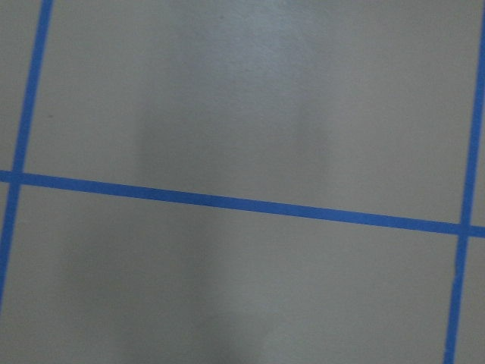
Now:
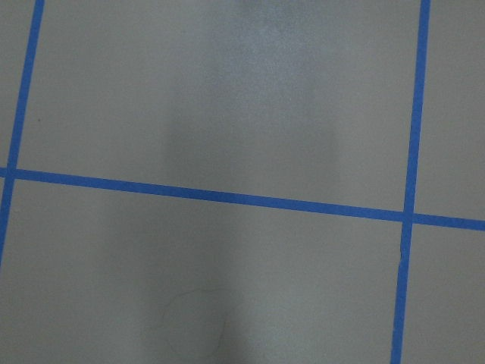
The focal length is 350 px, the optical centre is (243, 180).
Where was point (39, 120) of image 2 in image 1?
[52, 115]
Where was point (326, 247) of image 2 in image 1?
[376, 262]
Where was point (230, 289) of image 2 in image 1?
[271, 308]
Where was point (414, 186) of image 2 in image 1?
[471, 195]
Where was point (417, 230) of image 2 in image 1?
[473, 244]
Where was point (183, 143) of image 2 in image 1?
[219, 145]
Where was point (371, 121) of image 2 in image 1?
[427, 124]
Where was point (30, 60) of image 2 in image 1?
[40, 44]
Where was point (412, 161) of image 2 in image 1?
[470, 168]
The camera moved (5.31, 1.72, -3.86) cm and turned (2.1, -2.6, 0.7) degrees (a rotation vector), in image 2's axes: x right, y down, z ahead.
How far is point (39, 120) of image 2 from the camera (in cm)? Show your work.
Same point in image 1: (52, 115)
Lens distortion: small
Without the rotation = (52, 115) rotated by (-2.1, 2.6, -0.7) degrees = (73, 132)
Disparity in x = 73 − 39 = 34 px
Pixels from centre = 73 − 243 = -170 px
Depth = (focal length × move right − pixels from centre × move ahead) ÷ disparity = (350 × 5.31 − (-170) × (-3.86)) ÷ 34 = (1858.5 − 656.2) ÷ 34 = 1202.3 ÷ 34 = 35.4 cm
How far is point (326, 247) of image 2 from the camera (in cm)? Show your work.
Same point in image 1: (376, 262)
Lens distortion: small
Without the rotation = (376, 262) rotated by (-2.1, 2.6, -0.7) degrees = (397, 276)
Disparity in x = 397 − 326 = 71 px
Pixels from centre = 397 − 243 = 154 px
Depth = (focal length × move right − pixels from centre × move ahead) ÷ disparity = (350 × 5.31 − 154 × (-3.86)) ÷ 71 = (1858.5 − (-594.44)) ÷ 71 = 2452.94 ÷ 71 = 34.5 cm
